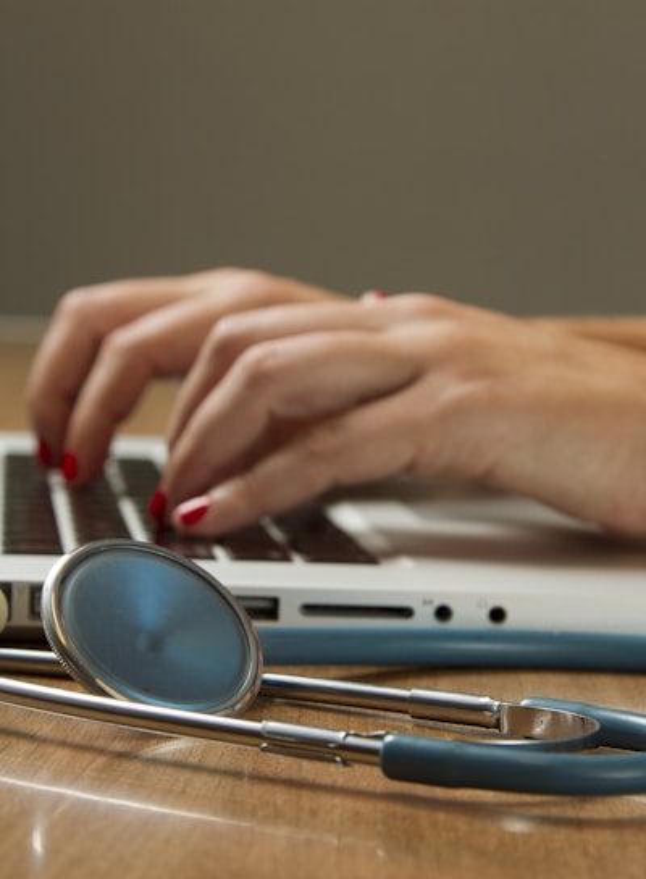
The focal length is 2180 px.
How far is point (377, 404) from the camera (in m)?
0.587
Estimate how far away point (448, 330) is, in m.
0.614
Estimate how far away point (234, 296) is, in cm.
72.7
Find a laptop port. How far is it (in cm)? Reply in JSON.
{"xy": [357, 611], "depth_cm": 49.0}
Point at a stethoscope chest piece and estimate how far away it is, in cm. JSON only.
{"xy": [151, 629], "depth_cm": 42.6}
